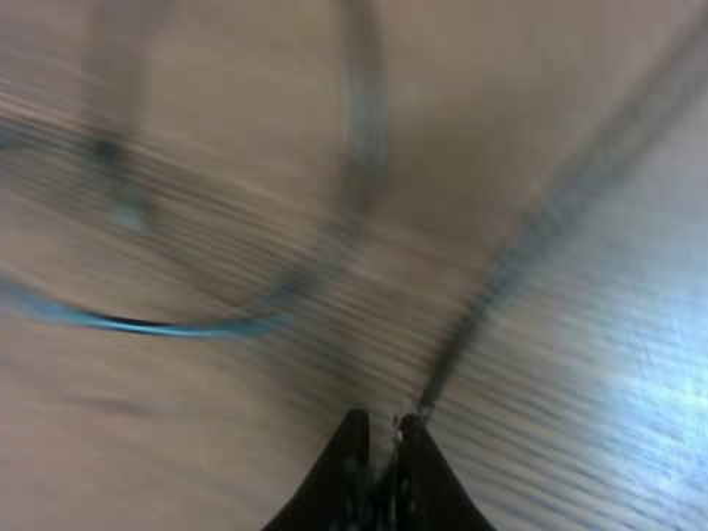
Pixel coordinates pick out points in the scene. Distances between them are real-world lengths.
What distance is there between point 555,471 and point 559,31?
6.53 inches

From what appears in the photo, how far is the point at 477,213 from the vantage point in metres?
0.183

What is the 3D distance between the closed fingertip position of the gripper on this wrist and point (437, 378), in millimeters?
89

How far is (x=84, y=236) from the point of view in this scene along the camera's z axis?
248 mm

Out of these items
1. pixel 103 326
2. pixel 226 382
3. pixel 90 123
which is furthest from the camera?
pixel 90 123

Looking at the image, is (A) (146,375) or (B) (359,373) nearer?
(B) (359,373)

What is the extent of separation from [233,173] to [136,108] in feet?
0.231

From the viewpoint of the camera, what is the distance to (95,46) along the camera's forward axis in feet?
0.866

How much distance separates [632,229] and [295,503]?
0.155m

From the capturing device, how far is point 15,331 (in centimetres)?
25.4

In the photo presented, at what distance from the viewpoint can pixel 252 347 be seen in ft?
0.682

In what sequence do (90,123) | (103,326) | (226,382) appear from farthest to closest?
(90,123), (103,326), (226,382)

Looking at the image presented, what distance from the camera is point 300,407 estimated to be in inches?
7.76

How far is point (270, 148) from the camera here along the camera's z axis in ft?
0.717

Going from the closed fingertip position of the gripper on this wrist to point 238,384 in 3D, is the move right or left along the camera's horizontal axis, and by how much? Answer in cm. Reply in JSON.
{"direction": "left", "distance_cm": 5.5}

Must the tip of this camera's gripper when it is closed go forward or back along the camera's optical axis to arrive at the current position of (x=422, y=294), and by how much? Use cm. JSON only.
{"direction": "forward", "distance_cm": 9.1}

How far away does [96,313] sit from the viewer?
239 millimetres

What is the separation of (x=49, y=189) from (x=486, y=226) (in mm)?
225

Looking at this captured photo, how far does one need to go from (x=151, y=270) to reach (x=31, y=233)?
0.264 ft

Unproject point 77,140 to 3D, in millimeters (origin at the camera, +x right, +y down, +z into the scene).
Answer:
(-143, -65, 259)

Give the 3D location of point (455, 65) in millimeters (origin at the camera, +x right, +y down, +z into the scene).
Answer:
(42, -82, 195)

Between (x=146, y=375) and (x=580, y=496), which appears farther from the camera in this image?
(x=146, y=375)

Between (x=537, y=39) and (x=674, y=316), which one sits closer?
(x=674, y=316)

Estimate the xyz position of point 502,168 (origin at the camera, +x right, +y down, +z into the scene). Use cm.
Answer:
(5.8, -3.8, 18.3)

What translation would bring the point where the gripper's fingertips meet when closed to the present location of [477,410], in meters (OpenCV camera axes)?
(0.039, 0.020, 0.078)

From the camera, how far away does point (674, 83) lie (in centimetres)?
16.5

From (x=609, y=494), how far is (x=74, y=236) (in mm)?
262
